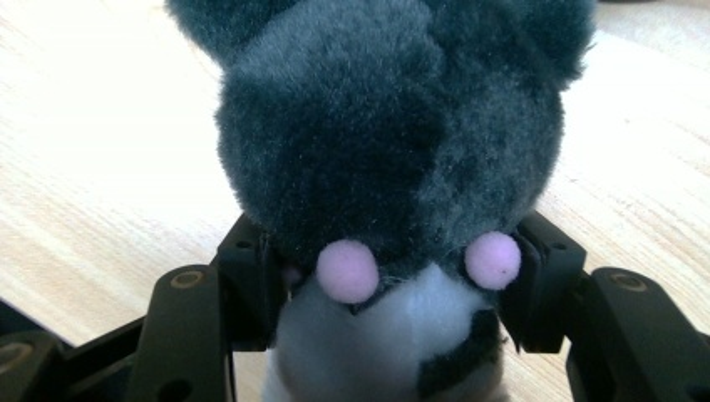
The distance between the lens and the dark grey plush toy at (385,126) is 0.062 meters.
The photo places point (129,170) at a depth of 0.150 meters.
Of point (560,315) and point (106,325), the one in front from the camera's view is point (560,315).
